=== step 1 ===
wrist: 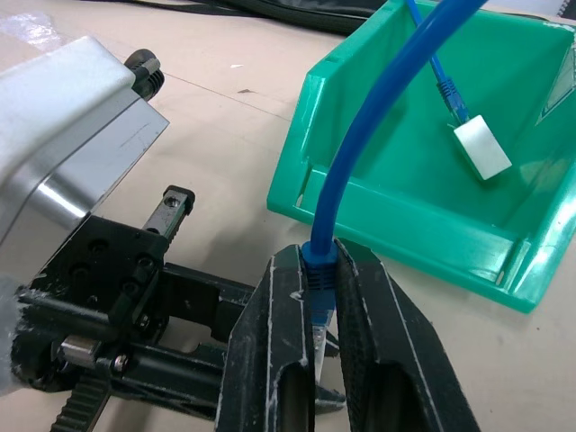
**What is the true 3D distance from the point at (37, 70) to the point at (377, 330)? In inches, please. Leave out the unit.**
3.3

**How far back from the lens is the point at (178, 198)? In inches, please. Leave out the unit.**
5.8

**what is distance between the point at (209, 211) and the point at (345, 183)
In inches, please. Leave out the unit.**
5.3

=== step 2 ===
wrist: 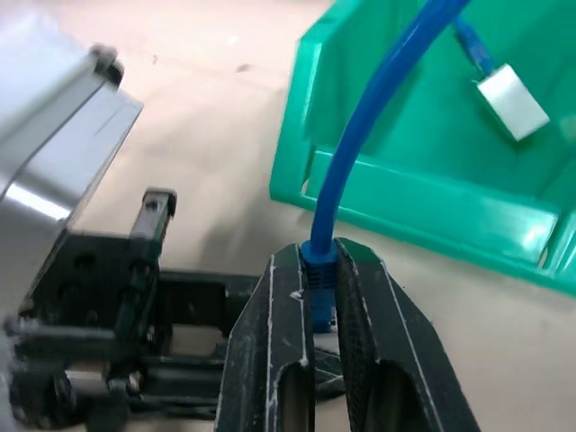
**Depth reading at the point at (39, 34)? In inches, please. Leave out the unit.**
2.9

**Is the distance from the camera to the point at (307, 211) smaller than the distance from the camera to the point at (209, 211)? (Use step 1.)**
yes

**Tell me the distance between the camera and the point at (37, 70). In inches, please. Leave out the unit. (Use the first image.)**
2.9

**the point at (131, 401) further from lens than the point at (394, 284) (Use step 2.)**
yes

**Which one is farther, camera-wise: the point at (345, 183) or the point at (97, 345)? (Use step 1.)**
point at (97, 345)

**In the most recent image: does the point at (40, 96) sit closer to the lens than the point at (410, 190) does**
yes

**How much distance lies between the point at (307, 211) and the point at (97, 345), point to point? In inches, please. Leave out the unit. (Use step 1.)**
3.6

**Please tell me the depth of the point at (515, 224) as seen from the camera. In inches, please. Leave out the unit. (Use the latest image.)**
4.5

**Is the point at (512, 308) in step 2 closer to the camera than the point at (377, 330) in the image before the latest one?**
no

